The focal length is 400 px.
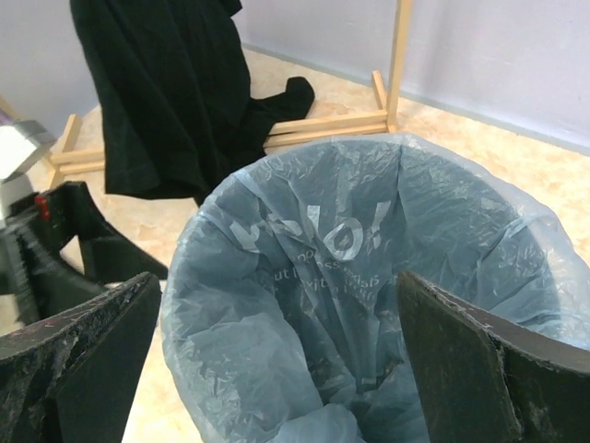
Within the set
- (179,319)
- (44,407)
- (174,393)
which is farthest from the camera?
(174,393)

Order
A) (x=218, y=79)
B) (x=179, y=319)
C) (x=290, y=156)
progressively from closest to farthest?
(x=179, y=319) → (x=290, y=156) → (x=218, y=79)

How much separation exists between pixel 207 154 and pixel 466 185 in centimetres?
36.0

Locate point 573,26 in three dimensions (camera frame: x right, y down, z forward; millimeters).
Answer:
(374, -261, 536)

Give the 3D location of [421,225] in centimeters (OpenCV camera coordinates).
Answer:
(9.8, 0.3, 31.0)

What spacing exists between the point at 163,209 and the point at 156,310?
53.0cm

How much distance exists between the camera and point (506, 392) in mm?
77

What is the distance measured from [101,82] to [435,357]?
0.389 meters

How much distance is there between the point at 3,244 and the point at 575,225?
66.1 centimetres

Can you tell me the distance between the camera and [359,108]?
0.725 meters

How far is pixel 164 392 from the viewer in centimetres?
48.6

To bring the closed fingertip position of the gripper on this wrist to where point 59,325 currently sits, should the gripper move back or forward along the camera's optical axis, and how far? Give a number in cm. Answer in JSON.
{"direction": "back", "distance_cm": 5.8}

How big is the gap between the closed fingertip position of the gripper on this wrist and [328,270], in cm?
20.2

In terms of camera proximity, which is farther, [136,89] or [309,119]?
[309,119]

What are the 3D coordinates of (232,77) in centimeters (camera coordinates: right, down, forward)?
(-9.7, -22.2, 61.6)

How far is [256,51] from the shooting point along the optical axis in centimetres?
85.9

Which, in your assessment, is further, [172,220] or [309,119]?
[309,119]

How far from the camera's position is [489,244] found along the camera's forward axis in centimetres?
26.8

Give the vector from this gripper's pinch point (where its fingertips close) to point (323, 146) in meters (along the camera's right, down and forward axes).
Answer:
(0.028, -0.079, 0.156)

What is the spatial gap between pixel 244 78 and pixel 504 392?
2.126 feet

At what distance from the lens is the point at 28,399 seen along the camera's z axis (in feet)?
0.234

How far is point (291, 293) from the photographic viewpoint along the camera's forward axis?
356mm

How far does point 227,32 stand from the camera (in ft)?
1.896

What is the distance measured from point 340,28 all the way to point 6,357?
776 millimetres

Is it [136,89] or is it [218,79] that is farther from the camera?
[218,79]

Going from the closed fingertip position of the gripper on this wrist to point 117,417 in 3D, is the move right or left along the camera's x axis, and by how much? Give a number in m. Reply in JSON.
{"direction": "left", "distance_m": 0.043}

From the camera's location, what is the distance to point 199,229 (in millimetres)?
284
